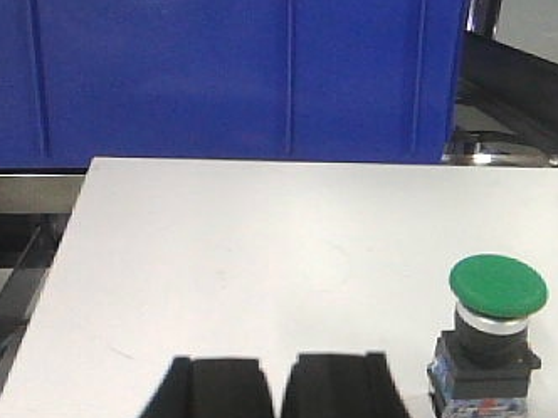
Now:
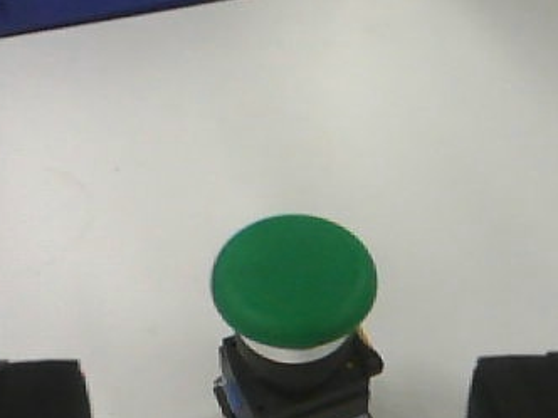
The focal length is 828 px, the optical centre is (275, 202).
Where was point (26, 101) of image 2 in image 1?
[310, 201]
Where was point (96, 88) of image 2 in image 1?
[358, 201]
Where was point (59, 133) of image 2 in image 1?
[331, 222]
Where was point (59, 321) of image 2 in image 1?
[322, 324]
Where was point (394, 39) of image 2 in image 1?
out of view
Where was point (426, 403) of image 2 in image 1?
out of view
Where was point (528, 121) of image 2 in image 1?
out of view
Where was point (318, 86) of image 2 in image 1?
[516, 229]
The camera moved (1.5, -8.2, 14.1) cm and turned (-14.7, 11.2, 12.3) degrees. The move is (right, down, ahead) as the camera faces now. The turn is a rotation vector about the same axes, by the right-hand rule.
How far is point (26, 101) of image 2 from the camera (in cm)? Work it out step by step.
In image 1: (310, 201)
Lens distortion: small
Without the rotation = (310, 201) rotated by (14.7, -11.2, -12.3) degrees = (121, -6)
Parallax in y = -6 − 101 = -107 px
Pixels from centre = -6 − 202 = -208 px
Depth = (focal length × move down − pixels from centre × move ahead) / parallax = (828 × (-8.2) − (-208) × 14.1) / (-107) = (-6789.6 − (-2932.8)) / (-107) = -3856.8 / (-107) = 36.0 cm
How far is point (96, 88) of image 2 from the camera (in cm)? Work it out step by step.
In image 1: (358, 201)
Lens distortion: small
Without the rotation = (358, 201) rotated by (14.7, -11.2, -12.3) degrees = (170, -16)
Parallax in y = -16 − 88 = -104 px
Pixels from centre = -16 − 202 = -218 px
Depth = (focal length × move down − pixels from centre × move ahead) / parallax = (828 × (-8.2) − (-218) × 14.1) / (-104) = (-6789.6 − (-3073.8)) / (-104) = -3715.8 / (-104) = 35.7 cm
